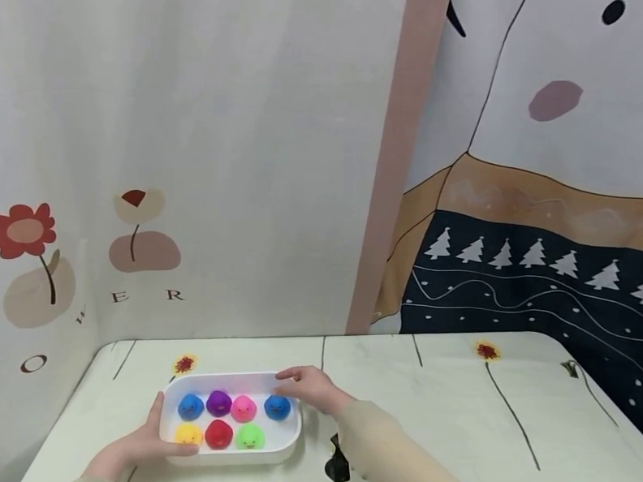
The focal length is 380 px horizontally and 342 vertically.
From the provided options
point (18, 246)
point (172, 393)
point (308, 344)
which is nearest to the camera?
point (18, 246)

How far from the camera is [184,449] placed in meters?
0.536

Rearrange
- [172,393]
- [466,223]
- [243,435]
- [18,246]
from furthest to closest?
[466,223], [172,393], [243,435], [18,246]

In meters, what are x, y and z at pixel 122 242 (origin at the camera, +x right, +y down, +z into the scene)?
(-0.374, 0.003, 0.676)

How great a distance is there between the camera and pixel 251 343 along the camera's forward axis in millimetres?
848

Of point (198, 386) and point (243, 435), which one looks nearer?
point (243, 435)

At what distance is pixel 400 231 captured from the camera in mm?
725

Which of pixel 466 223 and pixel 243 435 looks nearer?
pixel 243 435

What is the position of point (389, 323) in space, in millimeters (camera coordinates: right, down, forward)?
(142, 196, 846)

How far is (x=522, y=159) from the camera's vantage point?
26.18 inches

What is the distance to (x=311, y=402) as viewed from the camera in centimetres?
56.8

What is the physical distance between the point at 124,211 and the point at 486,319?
0.775 metres

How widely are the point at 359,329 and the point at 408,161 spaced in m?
0.417

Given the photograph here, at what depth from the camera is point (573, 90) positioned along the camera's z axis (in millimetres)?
604

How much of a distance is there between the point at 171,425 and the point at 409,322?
1.728 feet

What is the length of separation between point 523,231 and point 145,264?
2.348 ft

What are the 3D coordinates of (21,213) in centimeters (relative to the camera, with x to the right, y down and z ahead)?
(-44.2, -4.6, 51.1)

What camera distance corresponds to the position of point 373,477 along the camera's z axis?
1.394 feet

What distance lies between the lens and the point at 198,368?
0.756 m

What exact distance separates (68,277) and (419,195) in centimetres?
63.4

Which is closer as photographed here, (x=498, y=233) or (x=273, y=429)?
(x=273, y=429)

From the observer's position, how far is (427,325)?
86.5 cm

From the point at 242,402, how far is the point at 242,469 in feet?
0.368
